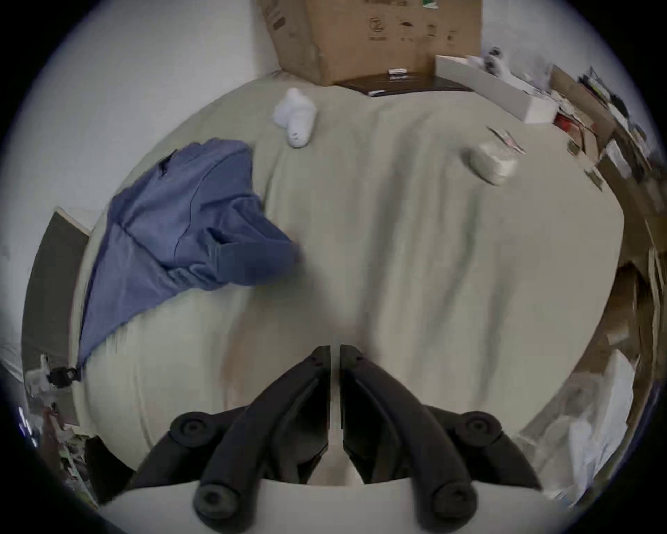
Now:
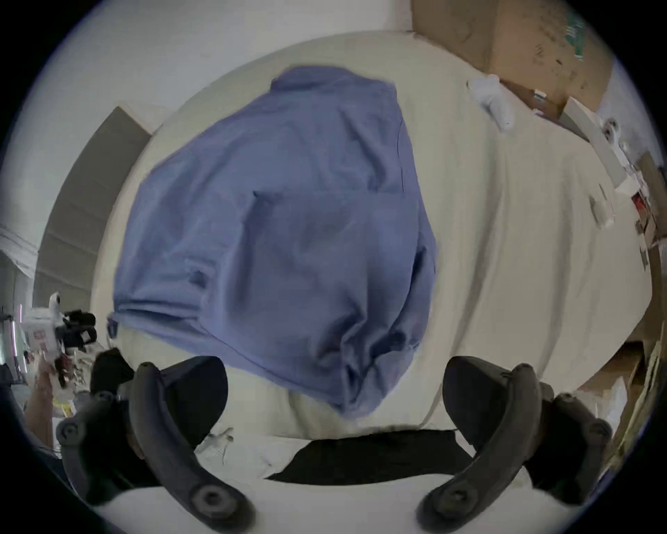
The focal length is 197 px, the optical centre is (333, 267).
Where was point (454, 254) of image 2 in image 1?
[198, 333]
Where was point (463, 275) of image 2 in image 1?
[207, 352]
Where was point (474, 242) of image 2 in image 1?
[214, 315]
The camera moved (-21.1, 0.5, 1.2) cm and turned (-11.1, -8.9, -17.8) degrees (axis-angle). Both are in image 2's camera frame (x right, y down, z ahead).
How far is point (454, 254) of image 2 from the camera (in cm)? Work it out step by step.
Match in image 1: (198, 333)
Lens distortion: too large to triangulate
Depth by eye ≈ 15.3 cm
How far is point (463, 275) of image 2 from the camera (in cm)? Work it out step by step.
Match in image 1: (207, 352)
Lens distortion: too large to triangulate
Depth by eye ≈ 14.8 cm
